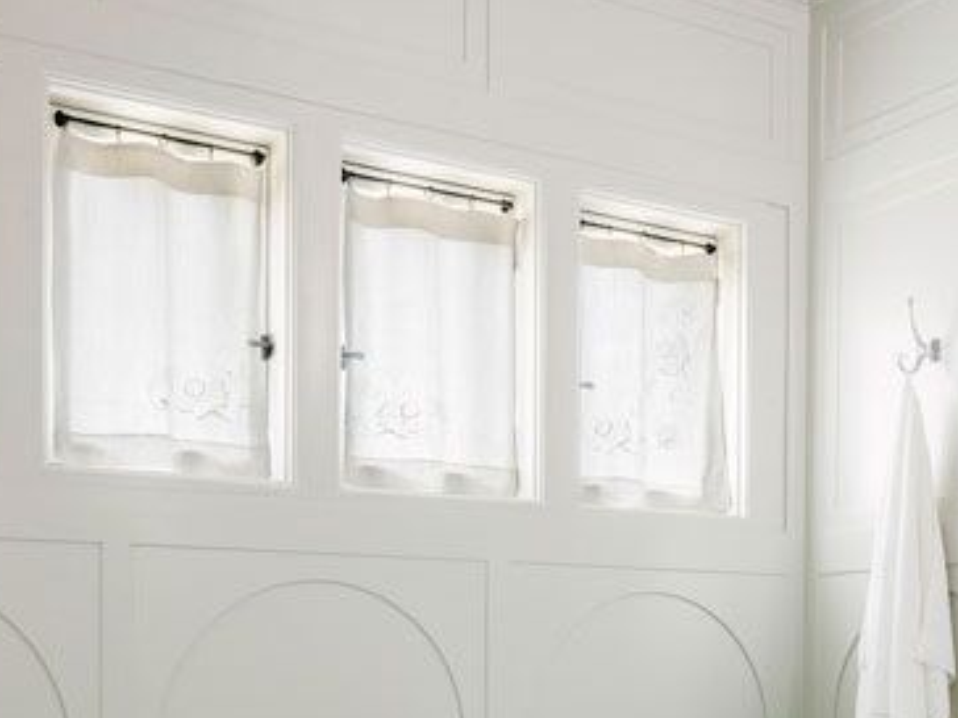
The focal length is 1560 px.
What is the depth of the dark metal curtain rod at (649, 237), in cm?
395.1
